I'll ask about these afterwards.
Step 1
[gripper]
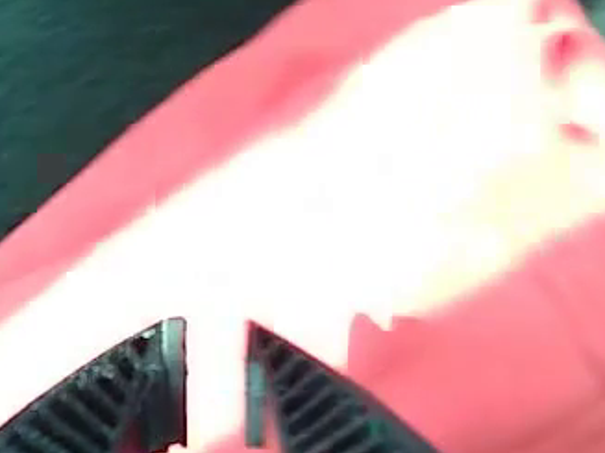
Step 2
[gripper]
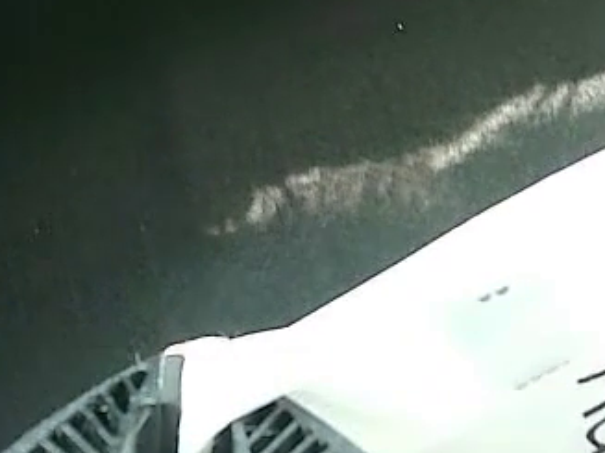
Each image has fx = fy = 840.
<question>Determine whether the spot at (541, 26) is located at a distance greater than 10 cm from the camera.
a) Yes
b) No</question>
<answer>a)</answer>
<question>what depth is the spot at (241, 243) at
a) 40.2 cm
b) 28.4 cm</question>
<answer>b)</answer>
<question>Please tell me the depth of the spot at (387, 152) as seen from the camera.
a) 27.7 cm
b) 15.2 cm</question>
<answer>a)</answer>
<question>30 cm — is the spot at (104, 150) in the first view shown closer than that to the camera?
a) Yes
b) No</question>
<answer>a)</answer>
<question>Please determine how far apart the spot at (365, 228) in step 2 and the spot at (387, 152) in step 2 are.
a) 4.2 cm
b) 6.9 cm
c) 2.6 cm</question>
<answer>c)</answer>
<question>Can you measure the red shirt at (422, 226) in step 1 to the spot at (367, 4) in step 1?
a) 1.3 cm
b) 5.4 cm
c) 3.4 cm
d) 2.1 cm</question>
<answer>b)</answer>
